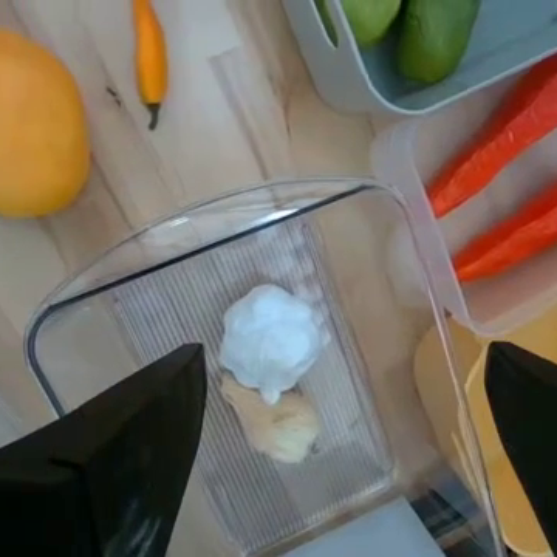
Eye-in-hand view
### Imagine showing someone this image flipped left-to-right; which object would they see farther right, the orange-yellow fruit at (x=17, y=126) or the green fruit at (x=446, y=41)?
the orange-yellow fruit

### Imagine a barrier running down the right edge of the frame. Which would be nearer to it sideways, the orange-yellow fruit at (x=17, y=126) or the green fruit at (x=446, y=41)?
the green fruit

